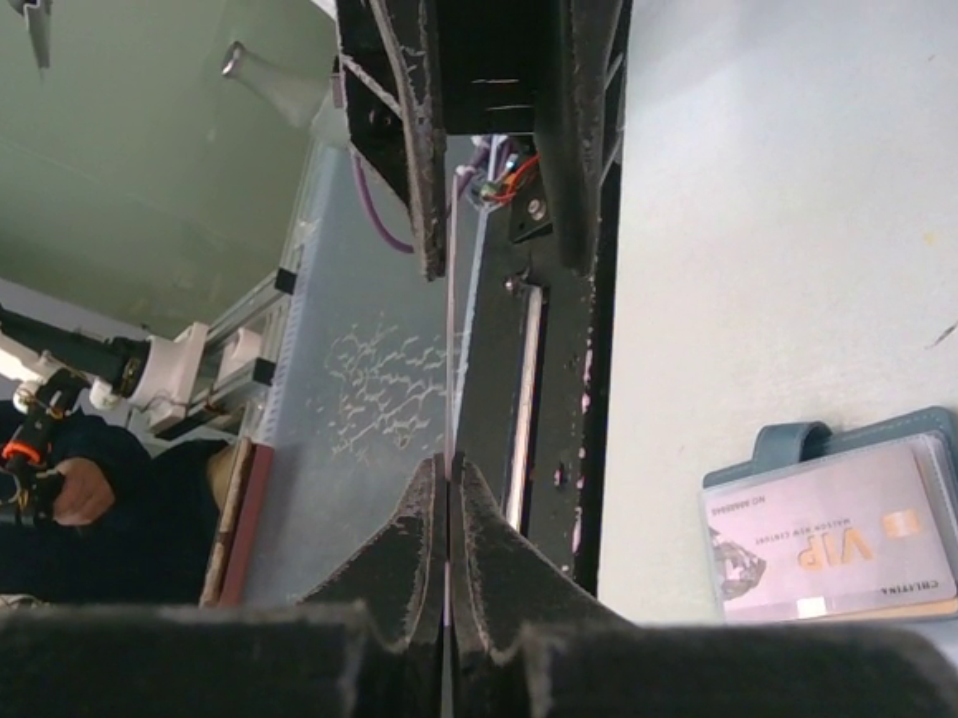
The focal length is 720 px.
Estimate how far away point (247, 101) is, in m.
1.416
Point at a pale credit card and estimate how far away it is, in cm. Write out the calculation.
Position in the image: (828, 538)
Edges: (717, 574), (935, 524)
Apparent size = √((935 − 717)² + (574 − 524)²) = 224 px
Actual size ≈ 8.2 cm
Depth = focal length × actual size / apparent size = 720 × 8.2 / 224 = 26.4 cm
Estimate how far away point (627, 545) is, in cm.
35.9
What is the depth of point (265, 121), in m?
1.457
